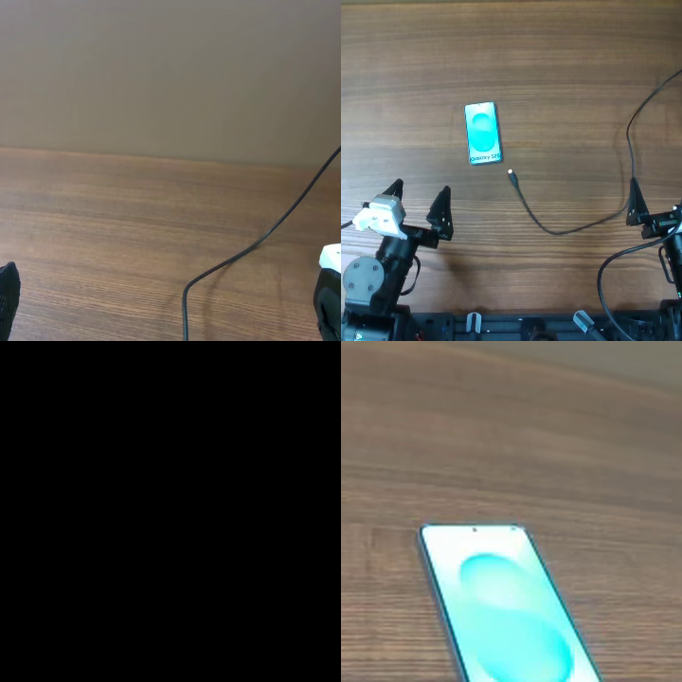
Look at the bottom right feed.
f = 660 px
depth to the spot at (681, 567) - 44.8 cm
larger camera distance the spot at (520, 384) or the spot at (349, 412) - The spot at (520, 384)
farther of the spot at (528, 613) and the spot at (658, 508) - The spot at (658, 508)
sensor-to-spot at (433, 494) distance - 42.8 cm
the spot at (630, 603) depth estimate - 40.3 cm
